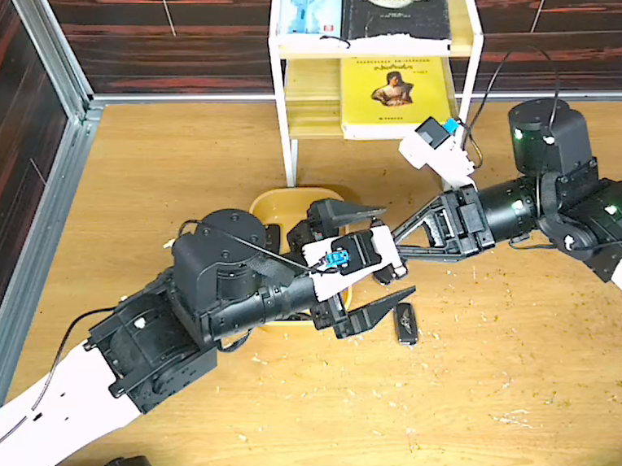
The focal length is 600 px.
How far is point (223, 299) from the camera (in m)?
0.49
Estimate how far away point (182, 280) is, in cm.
48.0
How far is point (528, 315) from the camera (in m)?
0.94
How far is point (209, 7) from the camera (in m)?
1.08
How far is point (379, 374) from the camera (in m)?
0.88
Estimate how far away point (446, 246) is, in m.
0.57
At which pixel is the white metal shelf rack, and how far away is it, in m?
(307, 71), 1.076 m
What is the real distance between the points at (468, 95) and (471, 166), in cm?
29.9
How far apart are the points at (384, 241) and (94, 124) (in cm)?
89.8
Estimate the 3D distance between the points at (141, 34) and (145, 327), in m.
0.78
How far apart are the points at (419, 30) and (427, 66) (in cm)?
19.1
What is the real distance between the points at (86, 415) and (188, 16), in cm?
78.1
